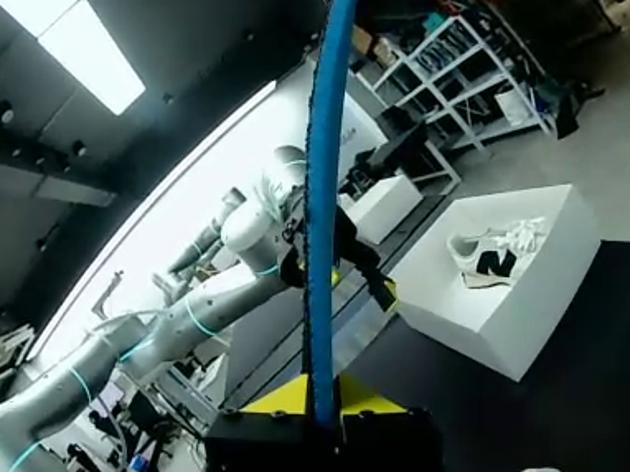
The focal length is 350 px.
How far does the spot at pixel x=195, y=106 lie from the point of view of this shot, in meters? Return JSON.
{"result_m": 4.51}

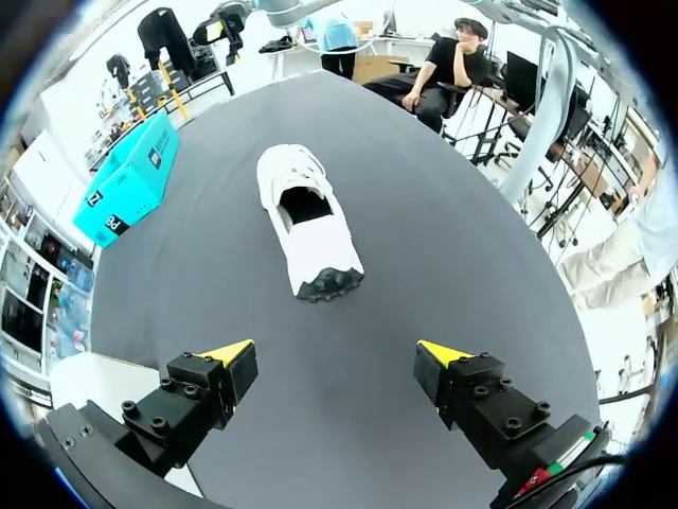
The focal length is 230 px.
How far does the spot at pixel x=392, y=306 lie from the point of view of this shot, in meters? Return JSON.
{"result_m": 0.26}

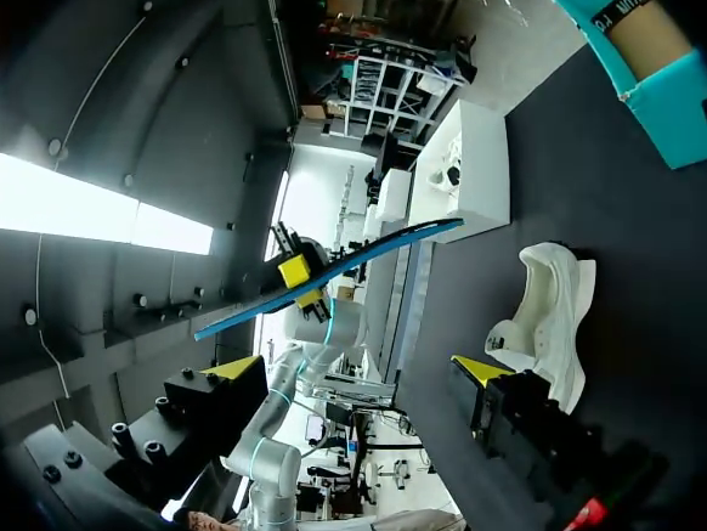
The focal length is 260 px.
How far does the spot at pixel x=444, y=326 lie from the point of view of this shot, in meters? Return JSON.
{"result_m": 0.75}

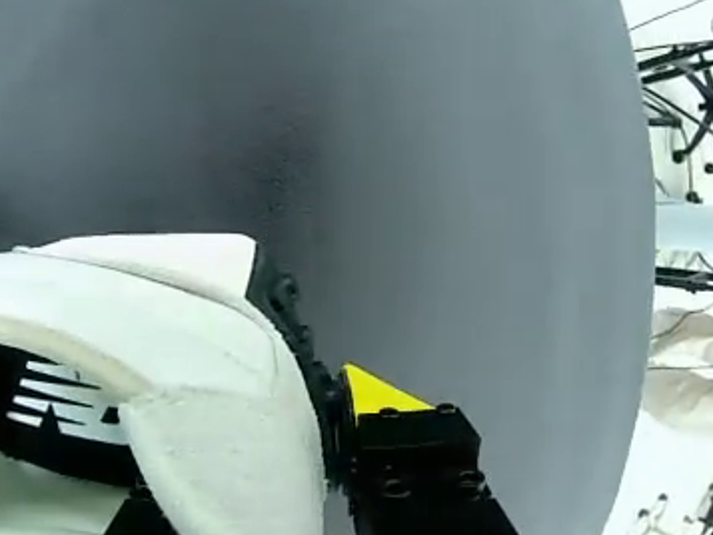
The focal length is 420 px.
How far does the spot at pixel x=626, y=360 lie from the point of view of this shot, in meters? Return JSON.
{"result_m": 0.32}

